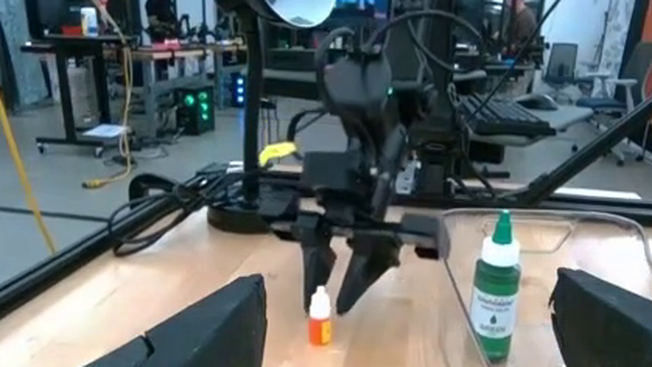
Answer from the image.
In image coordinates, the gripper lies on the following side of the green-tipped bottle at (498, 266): left.
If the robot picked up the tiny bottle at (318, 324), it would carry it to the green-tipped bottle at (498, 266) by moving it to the right in the frame.
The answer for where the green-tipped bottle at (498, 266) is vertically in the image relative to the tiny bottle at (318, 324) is up.
